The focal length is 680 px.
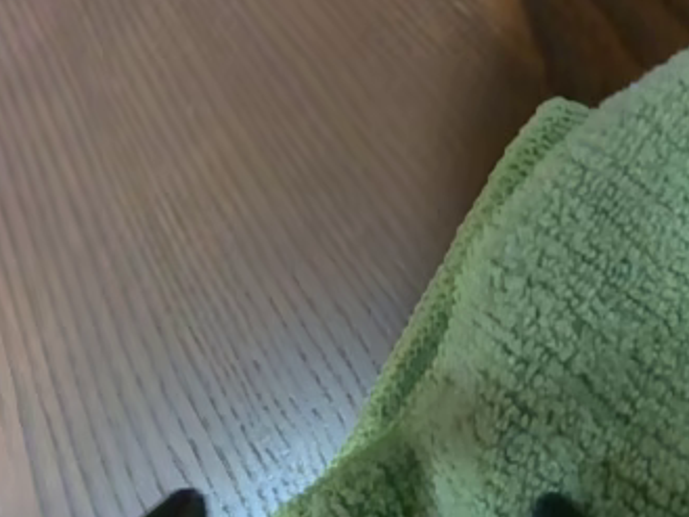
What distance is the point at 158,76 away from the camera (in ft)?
0.724

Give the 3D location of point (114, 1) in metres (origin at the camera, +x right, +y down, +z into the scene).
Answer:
(-0.079, -0.088, 0.241)

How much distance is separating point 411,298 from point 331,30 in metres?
0.084

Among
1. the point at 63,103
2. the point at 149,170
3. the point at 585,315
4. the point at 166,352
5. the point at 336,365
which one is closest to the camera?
the point at 585,315

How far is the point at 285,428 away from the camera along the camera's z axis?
0.166 metres

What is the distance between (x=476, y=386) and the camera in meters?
0.096

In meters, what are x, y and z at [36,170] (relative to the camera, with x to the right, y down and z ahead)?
(-0.103, -0.029, 0.232)

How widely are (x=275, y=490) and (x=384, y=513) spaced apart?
71 millimetres

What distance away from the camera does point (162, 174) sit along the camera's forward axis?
208 millimetres

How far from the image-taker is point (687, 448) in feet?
0.275

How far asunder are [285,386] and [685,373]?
4.06 inches

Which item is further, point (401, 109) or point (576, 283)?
point (401, 109)

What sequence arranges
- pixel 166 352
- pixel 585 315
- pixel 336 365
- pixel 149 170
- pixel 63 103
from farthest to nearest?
pixel 63 103, pixel 149 170, pixel 166 352, pixel 336 365, pixel 585 315

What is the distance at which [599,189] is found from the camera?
9.7 centimetres

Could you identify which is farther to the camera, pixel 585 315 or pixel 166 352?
pixel 166 352

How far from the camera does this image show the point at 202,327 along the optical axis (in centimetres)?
18.5

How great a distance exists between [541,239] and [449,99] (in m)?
0.084

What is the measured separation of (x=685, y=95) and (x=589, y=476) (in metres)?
0.056

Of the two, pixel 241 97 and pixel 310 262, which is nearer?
pixel 310 262

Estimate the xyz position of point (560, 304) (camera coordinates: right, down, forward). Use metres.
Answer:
(0.030, 0.007, 0.095)

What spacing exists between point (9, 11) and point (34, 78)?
0.039 meters

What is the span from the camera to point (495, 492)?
0.090 meters

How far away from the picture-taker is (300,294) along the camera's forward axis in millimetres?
175
